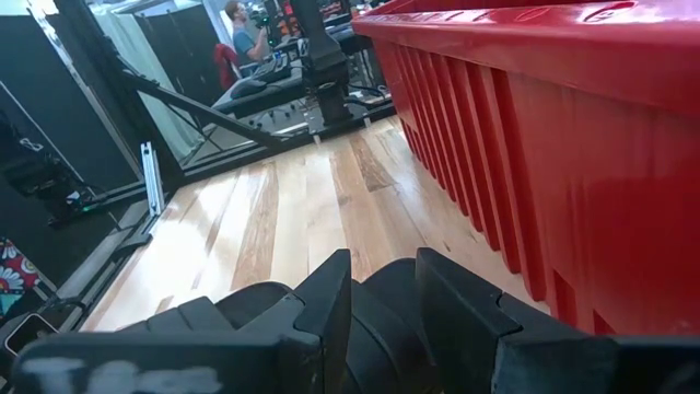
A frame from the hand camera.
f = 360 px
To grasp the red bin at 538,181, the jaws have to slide right.
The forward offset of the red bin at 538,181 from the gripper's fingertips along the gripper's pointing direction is 82 mm.
